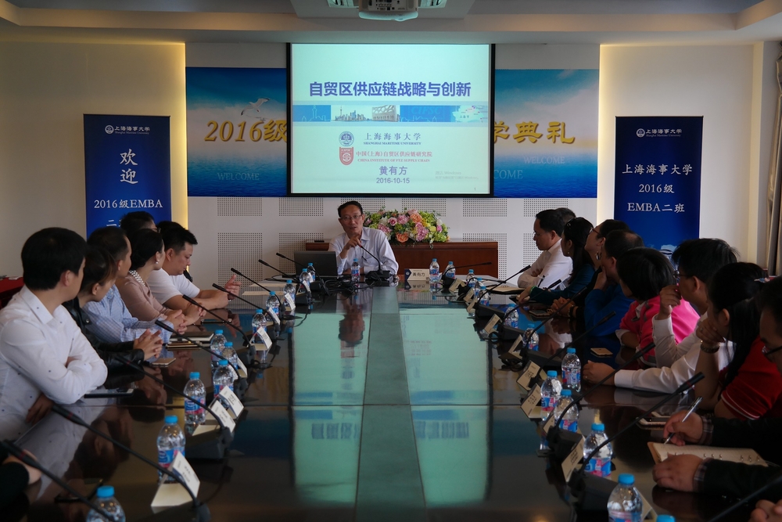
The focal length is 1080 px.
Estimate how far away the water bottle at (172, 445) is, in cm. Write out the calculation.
Edges: (169, 415), (169, 468)
Physical size ≈ 12.1 cm
Size in pixels = 468 - 415 = 53 px
Distance = focal length · physical size / size in pixels = 1080 · 12.1 / 53 = 246.6 cm
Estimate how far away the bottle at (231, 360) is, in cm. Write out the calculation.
Edges: (225, 342), (237, 375)
Physical size ≈ 12.0 cm
Size in pixels = √((237 - 225)² + (375 - 342)²) = 35 px
Distance = focal length · physical size / size in pixels = 1080 · 12.0 / 35 = 370.3 cm
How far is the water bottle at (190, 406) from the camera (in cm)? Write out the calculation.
Edges: (194, 371), (194, 425)
Physical size ≈ 15.4 cm
Size in pixels = 425 - 371 = 54 px
Distance = focal length · physical size / size in pixels = 1080 · 15.4 / 54 = 308.0 cm
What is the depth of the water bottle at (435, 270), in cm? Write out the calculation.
Edges: (433, 258), (435, 283)
Physical size ≈ 17.3 cm
Size in pixels = √((435 - 433)² + (283 - 258)²) = 25 px
Distance = focal length · physical size / size in pixels = 1080 · 17.3 / 25 = 747.4 cm
